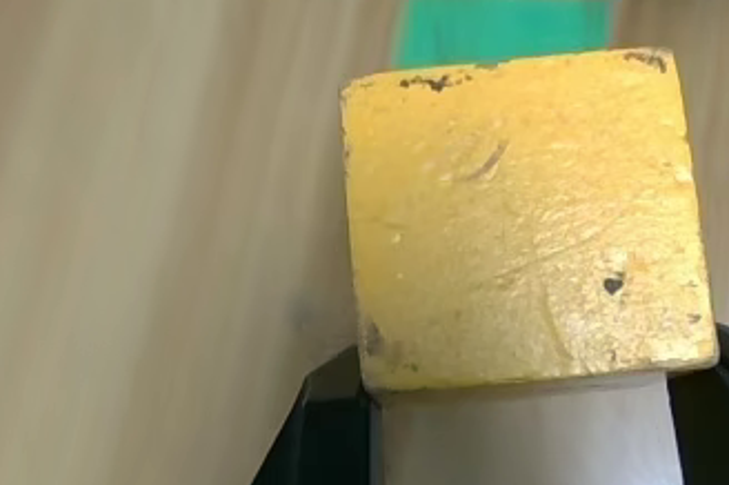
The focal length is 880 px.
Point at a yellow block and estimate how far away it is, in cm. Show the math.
Position in the image: (525, 216)
Edges: (353, 239), (695, 204)
Size in the image = sqrt((695 - 353)^2 + (239 - 204)^2) = 344 px
Real size: about 4.2 cm
Depth = focal length * real size / size in the image = 880 * 4.2 / 344 = 10.7 cm
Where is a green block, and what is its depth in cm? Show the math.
Position in the image: (456, 21)
Edges: (401, 22), (610, 22)
Size in the image = 610 - 401 = 209 px
Real size: about 6.2 cm
Depth = focal length * real size / size in the image = 880 * 6.2 / 209 = 26.1 cm
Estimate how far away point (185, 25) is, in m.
0.27
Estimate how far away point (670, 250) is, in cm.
10.5
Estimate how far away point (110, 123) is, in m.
0.26
